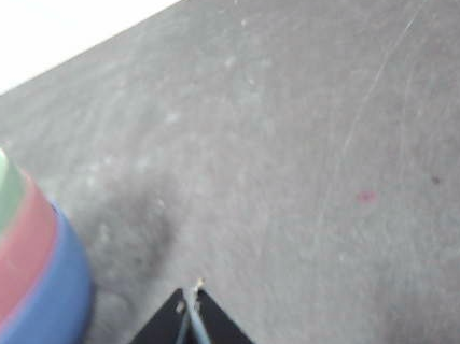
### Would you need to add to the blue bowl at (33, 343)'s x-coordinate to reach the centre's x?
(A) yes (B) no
A

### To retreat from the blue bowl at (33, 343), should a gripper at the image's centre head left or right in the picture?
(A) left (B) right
B

